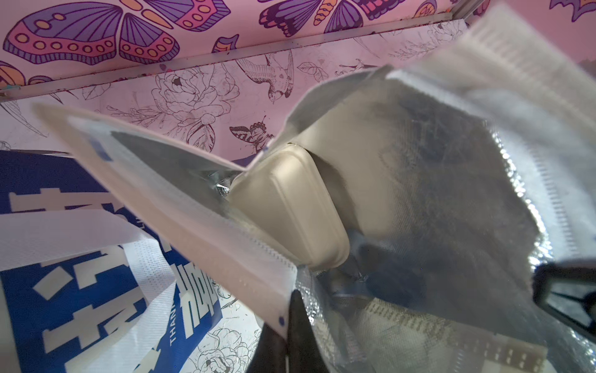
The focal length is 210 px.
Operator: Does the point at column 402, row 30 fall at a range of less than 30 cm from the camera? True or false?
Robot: False.
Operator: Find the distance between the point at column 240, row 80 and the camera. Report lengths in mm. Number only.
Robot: 381
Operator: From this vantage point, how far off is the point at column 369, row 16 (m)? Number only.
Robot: 0.444
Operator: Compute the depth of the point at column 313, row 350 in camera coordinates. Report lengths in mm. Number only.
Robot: 61
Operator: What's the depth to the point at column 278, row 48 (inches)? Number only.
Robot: 16.4
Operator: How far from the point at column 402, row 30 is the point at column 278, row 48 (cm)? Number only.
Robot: 30.2
